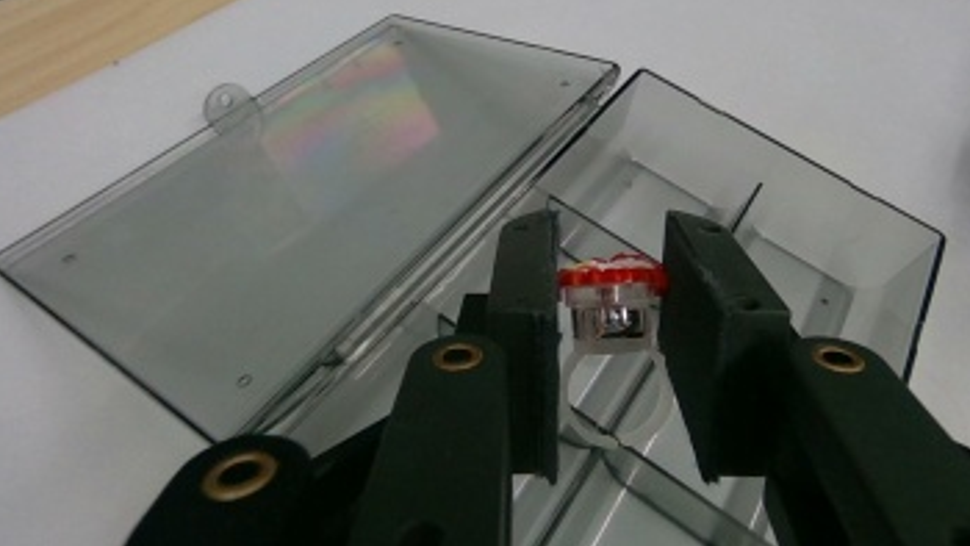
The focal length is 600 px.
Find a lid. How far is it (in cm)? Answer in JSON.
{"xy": [217, 273], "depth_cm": 19.8}
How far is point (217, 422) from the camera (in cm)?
17.2
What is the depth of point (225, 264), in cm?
20.0
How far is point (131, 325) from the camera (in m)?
0.184
